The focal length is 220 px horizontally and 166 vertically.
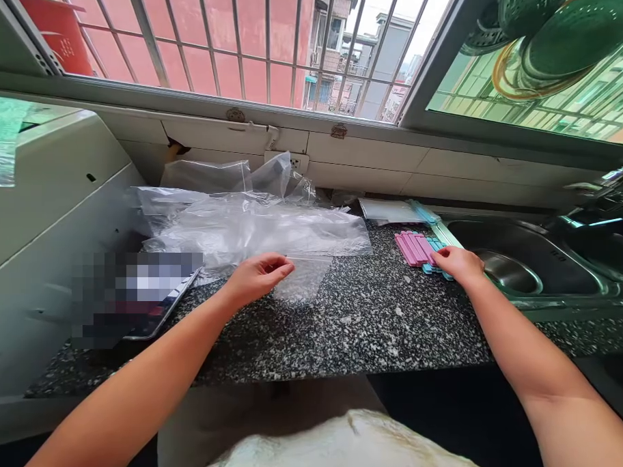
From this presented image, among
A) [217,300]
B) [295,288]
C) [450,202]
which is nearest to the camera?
[217,300]

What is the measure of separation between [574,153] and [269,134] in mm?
922

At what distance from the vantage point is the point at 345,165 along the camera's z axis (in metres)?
0.643

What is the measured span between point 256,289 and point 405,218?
45.8cm

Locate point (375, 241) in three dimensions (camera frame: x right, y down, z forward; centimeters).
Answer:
(15.6, 2.4, 51.2)

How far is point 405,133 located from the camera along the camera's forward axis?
565mm

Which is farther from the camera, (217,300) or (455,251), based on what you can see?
(455,251)

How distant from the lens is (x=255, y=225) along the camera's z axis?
0.417 meters

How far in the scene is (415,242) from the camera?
499mm

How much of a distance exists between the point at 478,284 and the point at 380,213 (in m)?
0.311

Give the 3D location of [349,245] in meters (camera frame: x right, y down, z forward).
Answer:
(0.086, 0.035, 0.475)

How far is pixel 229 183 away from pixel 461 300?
0.629 meters

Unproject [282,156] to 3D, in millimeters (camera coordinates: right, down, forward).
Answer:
(-62, -222, 474)

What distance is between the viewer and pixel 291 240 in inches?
18.81

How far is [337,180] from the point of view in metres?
0.680

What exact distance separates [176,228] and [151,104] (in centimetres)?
36.4

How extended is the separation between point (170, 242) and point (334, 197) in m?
0.437

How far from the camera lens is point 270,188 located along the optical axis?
605 mm

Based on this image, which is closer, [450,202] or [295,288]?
[295,288]

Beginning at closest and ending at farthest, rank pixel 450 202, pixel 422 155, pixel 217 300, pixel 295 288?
pixel 217 300
pixel 295 288
pixel 422 155
pixel 450 202

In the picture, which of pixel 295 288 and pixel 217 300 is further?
pixel 295 288

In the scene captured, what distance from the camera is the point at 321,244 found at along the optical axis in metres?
0.472

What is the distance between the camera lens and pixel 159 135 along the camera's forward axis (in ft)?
1.794
